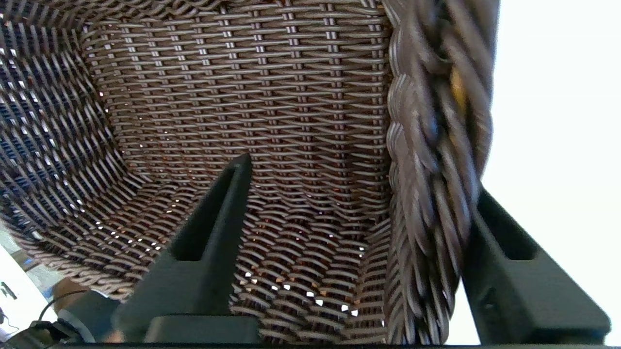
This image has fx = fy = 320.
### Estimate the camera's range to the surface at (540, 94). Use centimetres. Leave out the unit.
24.0

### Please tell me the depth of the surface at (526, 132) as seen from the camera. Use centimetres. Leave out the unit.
25.5

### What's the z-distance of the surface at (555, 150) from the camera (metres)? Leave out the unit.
0.254

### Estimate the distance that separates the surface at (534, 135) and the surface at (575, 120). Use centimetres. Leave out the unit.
2.9

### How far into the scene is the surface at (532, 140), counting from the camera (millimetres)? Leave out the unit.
256

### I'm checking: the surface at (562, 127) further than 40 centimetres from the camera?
No

